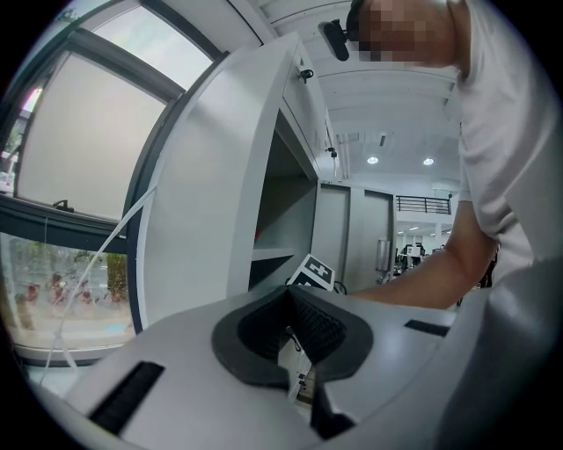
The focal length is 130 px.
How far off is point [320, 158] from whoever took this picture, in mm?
401 millimeters
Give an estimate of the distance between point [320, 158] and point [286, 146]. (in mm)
197 millimeters
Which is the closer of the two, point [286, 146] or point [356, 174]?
point [286, 146]
